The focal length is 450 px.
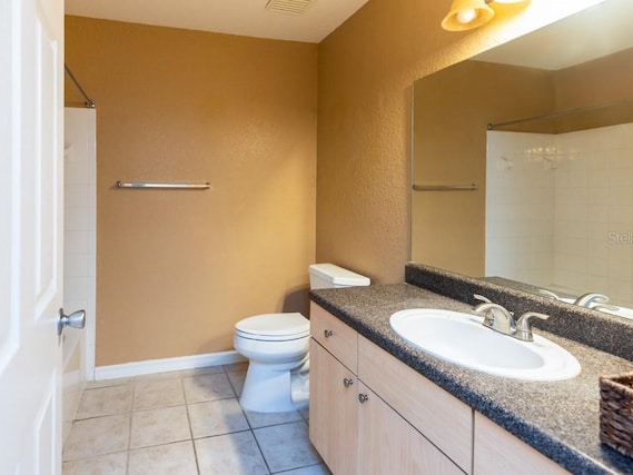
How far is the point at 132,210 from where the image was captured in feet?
9.41

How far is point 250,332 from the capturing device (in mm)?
2380

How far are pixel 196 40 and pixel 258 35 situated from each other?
16.3 inches

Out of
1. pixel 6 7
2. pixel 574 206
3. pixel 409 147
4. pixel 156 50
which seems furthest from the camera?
pixel 156 50

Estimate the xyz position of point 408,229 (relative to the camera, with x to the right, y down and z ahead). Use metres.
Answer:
(0.45, -0.04, 2.15)

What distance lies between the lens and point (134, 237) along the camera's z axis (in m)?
2.89

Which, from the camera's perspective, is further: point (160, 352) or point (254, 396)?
point (160, 352)

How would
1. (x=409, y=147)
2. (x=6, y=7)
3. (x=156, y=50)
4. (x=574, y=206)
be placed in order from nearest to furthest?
(x=6, y=7)
(x=574, y=206)
(x=409, y=147)
(x=156, y=50)

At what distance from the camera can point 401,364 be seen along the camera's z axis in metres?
1.25

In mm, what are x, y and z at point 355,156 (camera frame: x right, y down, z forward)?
(231, -483, 2644)

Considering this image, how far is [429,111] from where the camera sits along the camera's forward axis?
1.98 meters

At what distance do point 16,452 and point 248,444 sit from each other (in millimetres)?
1617

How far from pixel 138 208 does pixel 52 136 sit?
1988 mm

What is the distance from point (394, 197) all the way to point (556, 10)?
107 centimetres

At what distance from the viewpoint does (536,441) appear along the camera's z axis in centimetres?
78

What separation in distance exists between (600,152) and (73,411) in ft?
8.59

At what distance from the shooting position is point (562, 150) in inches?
54.2

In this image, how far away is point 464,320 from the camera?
147 cm

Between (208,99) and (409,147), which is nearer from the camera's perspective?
(409,147)

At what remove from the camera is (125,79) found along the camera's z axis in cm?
280

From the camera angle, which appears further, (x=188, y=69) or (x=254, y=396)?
(x=188, y=69)

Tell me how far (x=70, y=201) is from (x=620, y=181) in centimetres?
278

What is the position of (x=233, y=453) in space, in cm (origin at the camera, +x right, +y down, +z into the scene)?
(-38, 99, 205)
